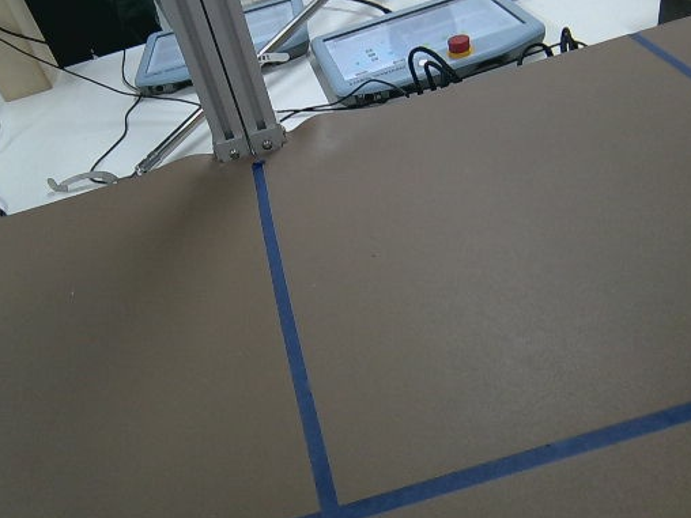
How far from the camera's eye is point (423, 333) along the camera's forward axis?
1.350 feet

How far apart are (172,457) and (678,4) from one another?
0.770m

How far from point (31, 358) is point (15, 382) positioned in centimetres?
2.2

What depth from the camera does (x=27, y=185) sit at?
87.8 centimetres

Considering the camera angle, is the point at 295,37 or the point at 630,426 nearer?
the point at 630,426

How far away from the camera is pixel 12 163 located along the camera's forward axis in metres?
0.938

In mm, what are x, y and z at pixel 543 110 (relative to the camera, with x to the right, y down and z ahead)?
(178, -134, 570)

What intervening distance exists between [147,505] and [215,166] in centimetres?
34.0

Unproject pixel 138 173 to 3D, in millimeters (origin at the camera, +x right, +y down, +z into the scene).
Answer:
(-270, -112, 803)

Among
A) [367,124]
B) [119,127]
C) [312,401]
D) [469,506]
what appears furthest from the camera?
[119,127]

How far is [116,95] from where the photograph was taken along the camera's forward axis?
3.425ft

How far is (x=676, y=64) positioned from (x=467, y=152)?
22.0 centimetres

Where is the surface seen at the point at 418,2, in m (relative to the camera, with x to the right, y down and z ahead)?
(0.127, -0.449, 1.086)

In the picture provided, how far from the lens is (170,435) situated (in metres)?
0.391

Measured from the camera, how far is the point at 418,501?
13.09 inches

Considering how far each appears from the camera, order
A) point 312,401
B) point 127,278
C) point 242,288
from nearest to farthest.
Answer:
point 312,401 < point 242,288 < point 127,278

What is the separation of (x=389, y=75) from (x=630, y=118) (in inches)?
14.49

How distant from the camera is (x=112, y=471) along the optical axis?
38.0cm

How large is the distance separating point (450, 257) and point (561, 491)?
0.591 feet

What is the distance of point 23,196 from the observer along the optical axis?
0.859m

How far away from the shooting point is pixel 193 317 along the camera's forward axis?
0.463m

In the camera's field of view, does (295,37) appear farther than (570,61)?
Yes
